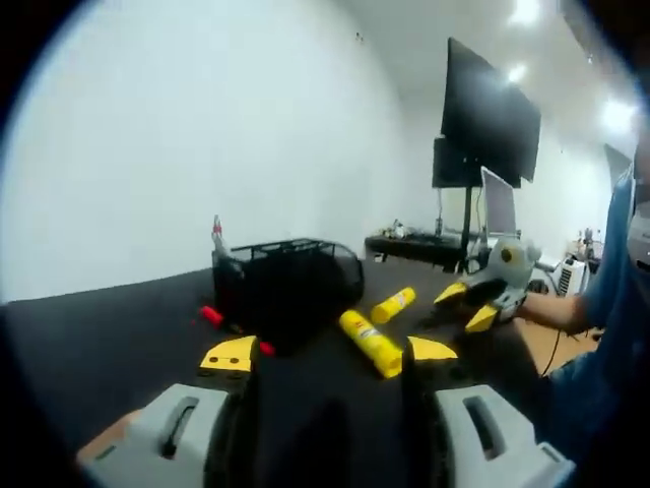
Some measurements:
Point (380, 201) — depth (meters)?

1.561 m.

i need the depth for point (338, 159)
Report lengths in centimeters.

101.0 cm.

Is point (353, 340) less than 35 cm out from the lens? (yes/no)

Yes.

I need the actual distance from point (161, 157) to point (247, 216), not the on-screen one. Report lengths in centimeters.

31.7 cm.

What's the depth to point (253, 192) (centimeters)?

61.9 cm.

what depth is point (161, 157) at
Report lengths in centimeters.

34.6 cm.

